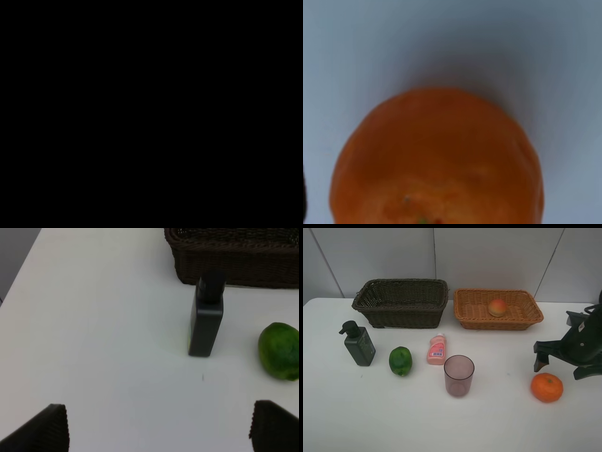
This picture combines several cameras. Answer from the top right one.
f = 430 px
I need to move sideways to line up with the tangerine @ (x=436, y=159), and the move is 1 cm left.
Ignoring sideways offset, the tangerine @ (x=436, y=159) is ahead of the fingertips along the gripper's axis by 1 cm.
